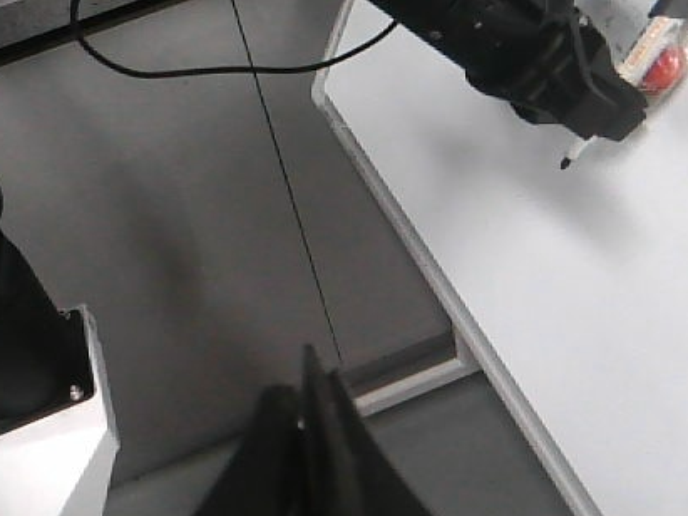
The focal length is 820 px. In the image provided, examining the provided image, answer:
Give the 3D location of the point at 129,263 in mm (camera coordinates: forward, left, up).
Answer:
(991, 261, -7)

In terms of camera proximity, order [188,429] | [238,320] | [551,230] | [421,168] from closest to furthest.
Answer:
[551,230]
[421,168]
[238,320]
[188,429]

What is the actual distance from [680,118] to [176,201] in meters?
0.625

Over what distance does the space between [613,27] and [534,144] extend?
90mm

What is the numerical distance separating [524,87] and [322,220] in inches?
25.25

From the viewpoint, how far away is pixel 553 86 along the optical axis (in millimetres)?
405

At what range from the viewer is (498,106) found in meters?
0.571

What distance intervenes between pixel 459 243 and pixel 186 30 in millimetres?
393

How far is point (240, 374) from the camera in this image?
1.192 metres

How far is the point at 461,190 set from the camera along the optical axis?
1.998 feet

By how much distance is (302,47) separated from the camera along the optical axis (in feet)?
2.876

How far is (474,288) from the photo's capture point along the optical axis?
600mm

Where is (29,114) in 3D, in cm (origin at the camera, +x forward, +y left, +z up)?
(82.7, 32.4, 14.7)

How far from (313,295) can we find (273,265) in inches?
3.53

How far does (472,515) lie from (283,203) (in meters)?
0.517

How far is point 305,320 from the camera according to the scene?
1.150 metres

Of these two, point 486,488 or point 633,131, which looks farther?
point 486,488

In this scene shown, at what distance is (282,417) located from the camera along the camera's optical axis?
0.330 feet

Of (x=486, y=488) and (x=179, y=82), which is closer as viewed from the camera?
(x=179, y=82)

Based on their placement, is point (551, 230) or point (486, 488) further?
point (486, 488)

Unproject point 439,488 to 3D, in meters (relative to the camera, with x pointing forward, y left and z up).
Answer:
(1.205, -0.134, -0.326)

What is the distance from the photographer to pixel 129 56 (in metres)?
0.821

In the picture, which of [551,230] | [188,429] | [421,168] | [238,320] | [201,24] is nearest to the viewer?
[551,230]
